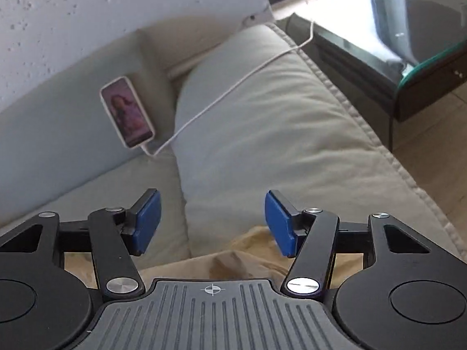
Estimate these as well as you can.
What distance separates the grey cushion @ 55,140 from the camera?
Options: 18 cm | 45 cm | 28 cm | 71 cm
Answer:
71 cm
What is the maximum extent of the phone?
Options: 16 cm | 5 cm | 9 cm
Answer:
16 cm
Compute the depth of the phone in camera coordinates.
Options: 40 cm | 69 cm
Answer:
69 cm
